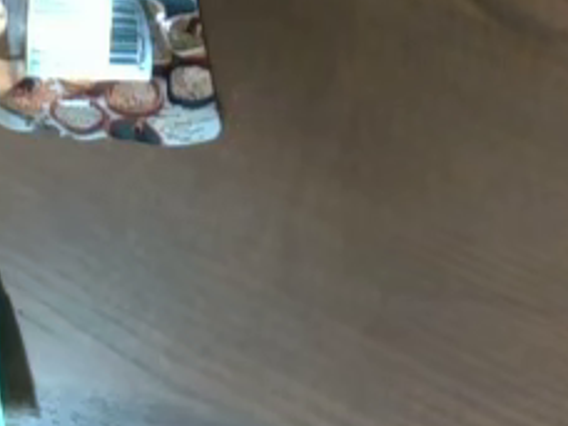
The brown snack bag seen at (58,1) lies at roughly 11.1in from the camera.
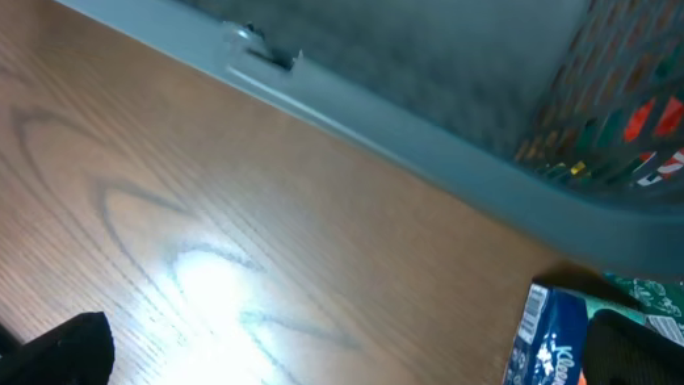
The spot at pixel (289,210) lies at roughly 15.7in from the camera.
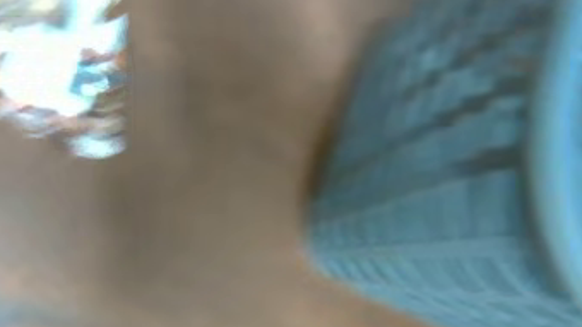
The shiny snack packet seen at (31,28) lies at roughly 13.6in from the camera.
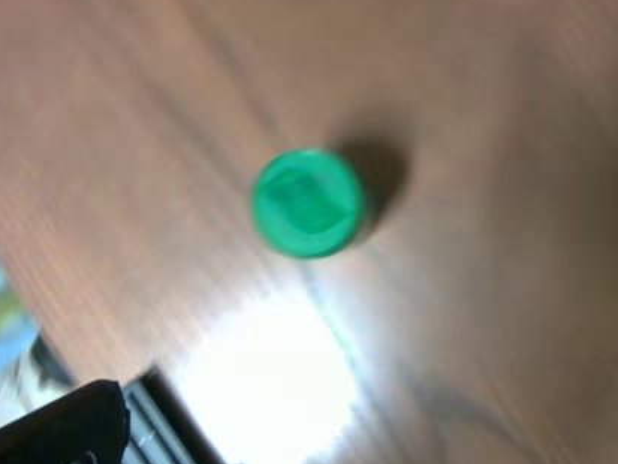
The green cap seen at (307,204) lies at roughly 11.4in from the camera.
